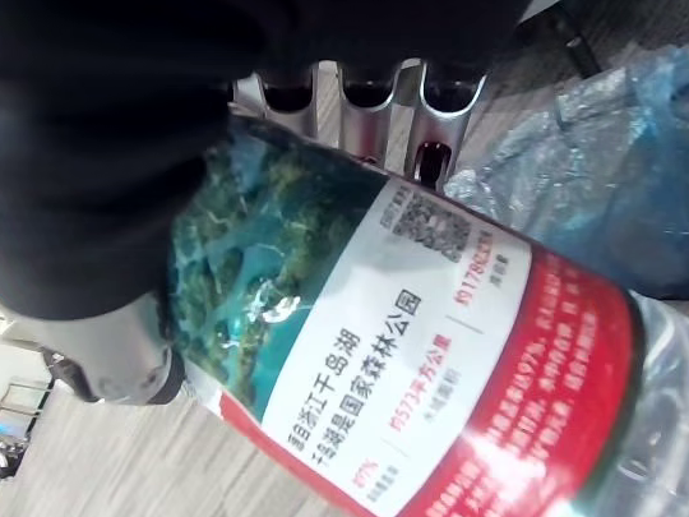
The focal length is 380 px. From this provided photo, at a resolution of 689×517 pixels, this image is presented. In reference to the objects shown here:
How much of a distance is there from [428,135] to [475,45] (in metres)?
0.048

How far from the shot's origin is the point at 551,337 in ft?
0.219

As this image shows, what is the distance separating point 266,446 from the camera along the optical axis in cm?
7.6

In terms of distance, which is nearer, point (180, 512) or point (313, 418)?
point (313, 418)

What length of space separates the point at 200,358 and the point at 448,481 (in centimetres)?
5.0

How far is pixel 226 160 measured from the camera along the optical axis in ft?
0.241

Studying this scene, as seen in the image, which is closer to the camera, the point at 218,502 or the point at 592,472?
the point at 592,472

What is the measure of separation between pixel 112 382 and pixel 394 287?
0.194ft

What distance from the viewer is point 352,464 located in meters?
0.069

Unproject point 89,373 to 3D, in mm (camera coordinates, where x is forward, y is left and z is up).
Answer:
(71, 49, -22)

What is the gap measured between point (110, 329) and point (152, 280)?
1.2cm

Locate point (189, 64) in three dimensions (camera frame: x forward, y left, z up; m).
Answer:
(0.048, 0.020, 0.025)

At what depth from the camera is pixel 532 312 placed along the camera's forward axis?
6.8 centimetres

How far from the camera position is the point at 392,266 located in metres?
0.070

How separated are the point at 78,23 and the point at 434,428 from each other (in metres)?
0.072

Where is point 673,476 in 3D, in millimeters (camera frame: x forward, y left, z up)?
(65, -53, -35)

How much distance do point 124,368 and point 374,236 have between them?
2.16 inches

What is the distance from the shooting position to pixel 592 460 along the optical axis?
0.207ft

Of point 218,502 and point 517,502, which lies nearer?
point 517,502

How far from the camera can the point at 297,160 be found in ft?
0.251

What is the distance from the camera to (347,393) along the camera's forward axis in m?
0.067
